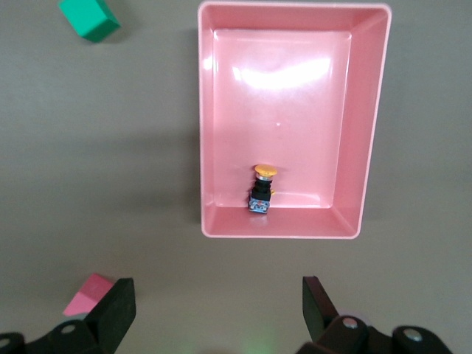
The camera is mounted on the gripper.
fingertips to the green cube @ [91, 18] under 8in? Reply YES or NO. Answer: NO
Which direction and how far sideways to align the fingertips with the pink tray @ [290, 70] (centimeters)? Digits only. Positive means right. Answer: 10.0
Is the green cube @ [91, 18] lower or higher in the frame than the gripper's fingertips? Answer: higher
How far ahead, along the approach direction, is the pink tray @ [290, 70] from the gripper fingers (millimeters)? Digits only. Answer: 320
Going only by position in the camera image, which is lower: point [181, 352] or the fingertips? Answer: point [181, 352]
